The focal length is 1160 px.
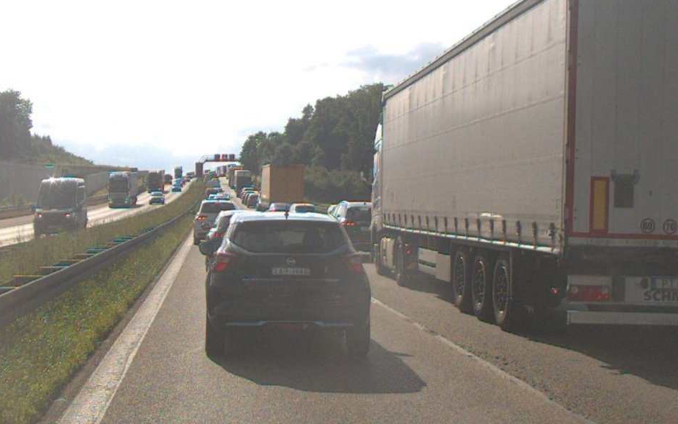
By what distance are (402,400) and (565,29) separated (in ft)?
16.0

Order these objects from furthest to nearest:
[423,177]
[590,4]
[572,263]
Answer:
[423,177] → [572,263] → [590,4]

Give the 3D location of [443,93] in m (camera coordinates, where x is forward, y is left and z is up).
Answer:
(19.32, -1.72, 1.87)

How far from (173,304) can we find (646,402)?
1027 centimetres

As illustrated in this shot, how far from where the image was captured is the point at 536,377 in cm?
1091

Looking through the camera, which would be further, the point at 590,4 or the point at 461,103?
the point at 461,103

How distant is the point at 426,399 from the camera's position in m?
9.50

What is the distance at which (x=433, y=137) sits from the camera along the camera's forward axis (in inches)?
796

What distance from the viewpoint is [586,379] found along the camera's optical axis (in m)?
10.9

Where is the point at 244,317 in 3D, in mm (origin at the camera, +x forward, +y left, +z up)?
(11715, 961, -1020)

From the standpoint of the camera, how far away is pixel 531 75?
14.2 metres

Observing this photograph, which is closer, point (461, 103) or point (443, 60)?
point (461, 103)

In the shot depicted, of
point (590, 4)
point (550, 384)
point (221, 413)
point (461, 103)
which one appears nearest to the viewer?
point (221, 413)

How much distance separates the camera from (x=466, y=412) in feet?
29.1

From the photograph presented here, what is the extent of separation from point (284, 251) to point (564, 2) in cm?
409

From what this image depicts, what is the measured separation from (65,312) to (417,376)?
14.3 ft

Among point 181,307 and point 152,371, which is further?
point 181,307

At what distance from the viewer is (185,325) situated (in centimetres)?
1509

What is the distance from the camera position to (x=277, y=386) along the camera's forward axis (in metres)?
10.0

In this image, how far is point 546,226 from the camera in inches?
511

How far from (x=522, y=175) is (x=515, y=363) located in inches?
118

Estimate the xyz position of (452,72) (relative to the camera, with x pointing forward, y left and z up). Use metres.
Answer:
(18.79, -1.81, 2.13)

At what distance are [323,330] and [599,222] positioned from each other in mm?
3137
